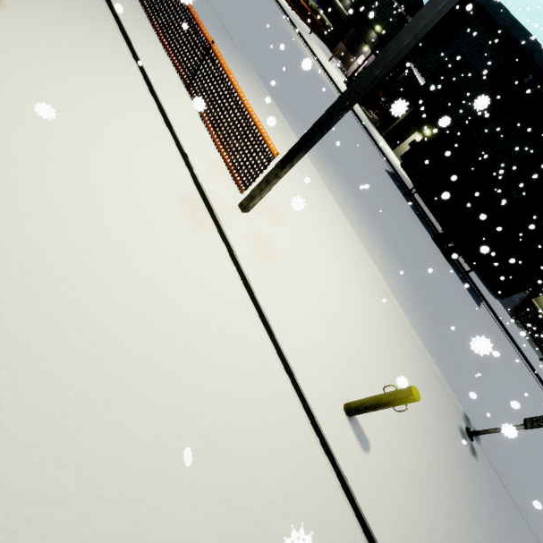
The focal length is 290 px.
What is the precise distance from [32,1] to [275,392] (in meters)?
7.38

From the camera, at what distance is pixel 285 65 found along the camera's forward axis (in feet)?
51.6

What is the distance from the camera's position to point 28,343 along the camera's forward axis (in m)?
2.48

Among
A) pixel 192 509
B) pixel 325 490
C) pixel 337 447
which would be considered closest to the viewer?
pixel 192 509

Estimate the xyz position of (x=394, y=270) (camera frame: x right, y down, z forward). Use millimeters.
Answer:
(4465, -36, 10498)

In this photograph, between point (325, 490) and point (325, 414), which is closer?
point (325, 490)

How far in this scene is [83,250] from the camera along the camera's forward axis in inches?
126

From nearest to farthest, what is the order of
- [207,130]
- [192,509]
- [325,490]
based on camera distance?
[192,509] → [325,490] → [207,130]

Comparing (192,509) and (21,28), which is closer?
(192,509)

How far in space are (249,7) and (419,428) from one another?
22.5m

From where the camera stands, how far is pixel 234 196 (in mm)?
5484

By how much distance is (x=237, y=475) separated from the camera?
3106mm

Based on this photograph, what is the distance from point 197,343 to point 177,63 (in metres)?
6.38

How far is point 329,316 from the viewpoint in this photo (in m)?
5.63

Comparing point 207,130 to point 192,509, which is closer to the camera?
point 192,509

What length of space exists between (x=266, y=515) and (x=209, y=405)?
1.28 m

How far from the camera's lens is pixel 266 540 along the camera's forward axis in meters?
2.99

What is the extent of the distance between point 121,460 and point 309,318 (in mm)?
3420

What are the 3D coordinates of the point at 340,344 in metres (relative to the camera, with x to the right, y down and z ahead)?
(1.29, 1.37, 5.38)

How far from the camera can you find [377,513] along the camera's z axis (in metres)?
3.96

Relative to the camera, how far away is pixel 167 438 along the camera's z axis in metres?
2.84

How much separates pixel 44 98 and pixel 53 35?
172 centimetres

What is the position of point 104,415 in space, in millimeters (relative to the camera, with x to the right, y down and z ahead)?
(-1513, 1300, 2579)
